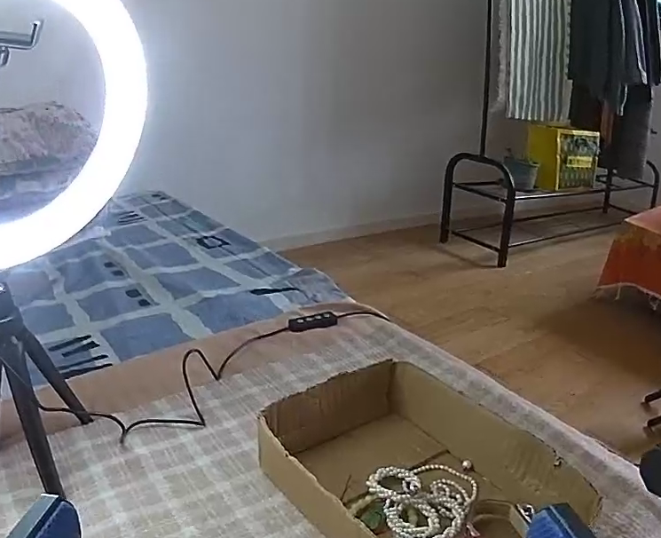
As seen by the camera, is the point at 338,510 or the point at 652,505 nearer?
the point at 338,510

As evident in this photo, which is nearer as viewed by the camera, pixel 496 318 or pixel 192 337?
pixel 192 337

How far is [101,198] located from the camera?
41.3cm

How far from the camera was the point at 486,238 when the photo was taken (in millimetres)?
2229

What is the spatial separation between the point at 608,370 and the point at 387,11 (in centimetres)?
151.8

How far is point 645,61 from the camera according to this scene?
2.008 m

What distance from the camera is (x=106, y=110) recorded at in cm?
38.8

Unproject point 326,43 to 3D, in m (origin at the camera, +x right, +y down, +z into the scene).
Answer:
(-0.004, -0.827, 1.877)

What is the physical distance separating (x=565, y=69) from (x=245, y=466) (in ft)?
7.255

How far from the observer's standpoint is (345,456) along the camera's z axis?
18.83 inches

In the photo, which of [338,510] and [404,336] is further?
[404,336]

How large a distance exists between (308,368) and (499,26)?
1703 millimetres

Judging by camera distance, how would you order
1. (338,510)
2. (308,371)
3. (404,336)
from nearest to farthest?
(338,510) < (308,371) < (404,336)

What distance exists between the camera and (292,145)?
194.0 centimetres

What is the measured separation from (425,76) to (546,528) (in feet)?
7.445

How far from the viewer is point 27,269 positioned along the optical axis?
1.001m

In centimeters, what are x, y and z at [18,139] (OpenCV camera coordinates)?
(-62.6, -28.5, 96.7)

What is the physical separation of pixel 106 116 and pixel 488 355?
116.2 centimetres

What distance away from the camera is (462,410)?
0.477 metres

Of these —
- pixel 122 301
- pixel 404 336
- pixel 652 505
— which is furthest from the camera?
pixel 122 301

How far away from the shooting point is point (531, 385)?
1.209 meters

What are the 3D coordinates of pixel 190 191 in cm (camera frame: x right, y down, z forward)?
(-46.1, -26.6, 177.3)

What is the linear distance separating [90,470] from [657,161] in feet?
10.776
